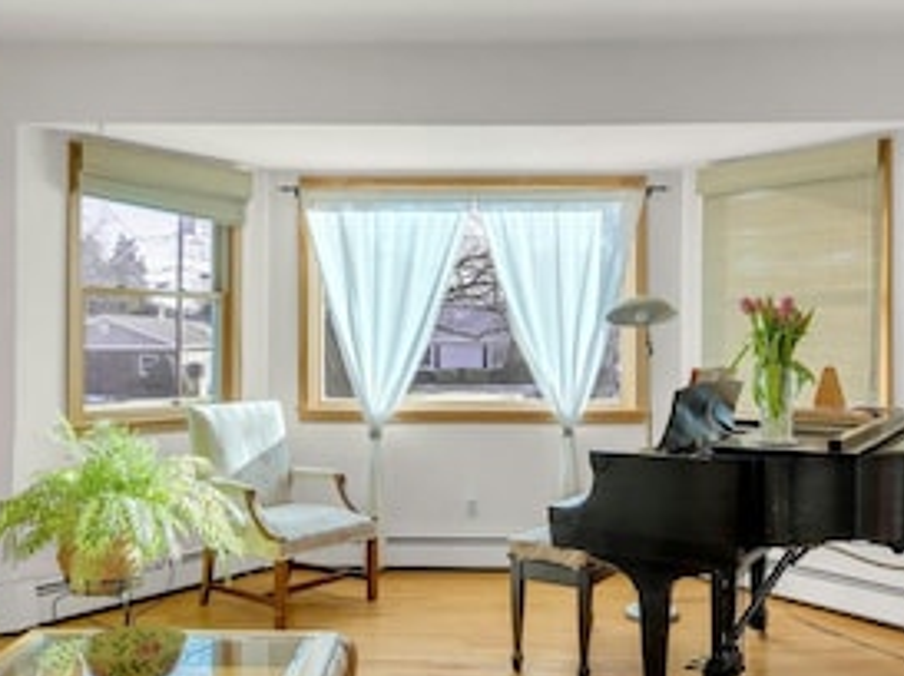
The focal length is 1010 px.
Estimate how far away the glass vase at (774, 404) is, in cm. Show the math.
Edges: (776, 365), (776, 443)
True size ≈ 26.5 cm
Size in pixels = 443 - 365 = 78 px
Depth = focal length × true size / size in pixels = 1010 × 26.5 / 78 = 343.1 cm
